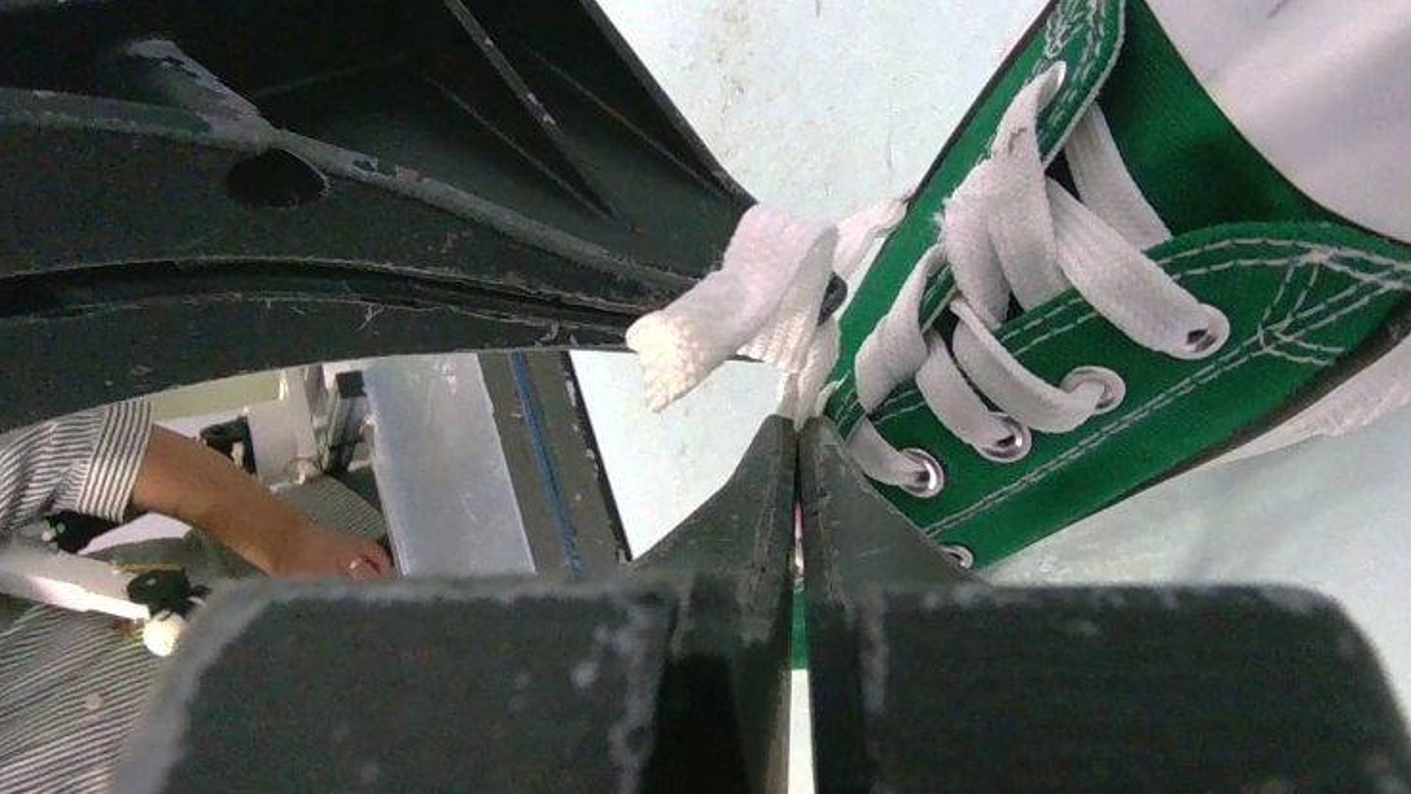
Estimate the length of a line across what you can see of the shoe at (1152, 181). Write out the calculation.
True size ~ 8.5 cm
Edge pixels: (1030, 27), (1349, 428)
Apparent size = sqrt((1349 - 1030)**2 + (428 - 27)**2) = 512 px
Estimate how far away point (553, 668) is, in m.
0.032
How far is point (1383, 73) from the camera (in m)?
0.101
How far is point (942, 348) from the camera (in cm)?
14.1
